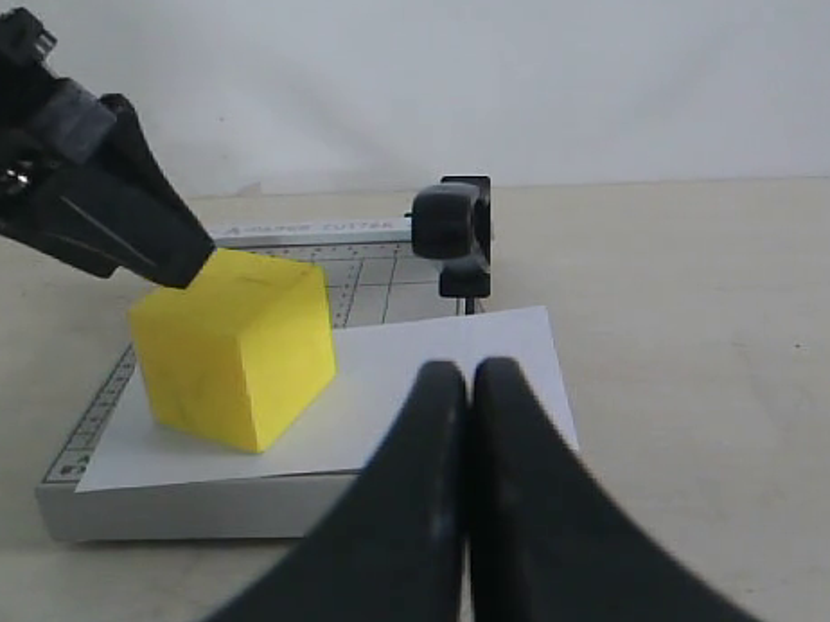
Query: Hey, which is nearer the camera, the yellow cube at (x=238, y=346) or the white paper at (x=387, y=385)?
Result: The yellow cube.
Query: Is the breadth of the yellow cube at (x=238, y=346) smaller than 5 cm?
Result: No.
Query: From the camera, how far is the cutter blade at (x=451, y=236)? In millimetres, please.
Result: ~254 mm.
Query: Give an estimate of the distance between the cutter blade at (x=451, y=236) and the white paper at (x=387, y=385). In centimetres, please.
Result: ~18.8 cm.
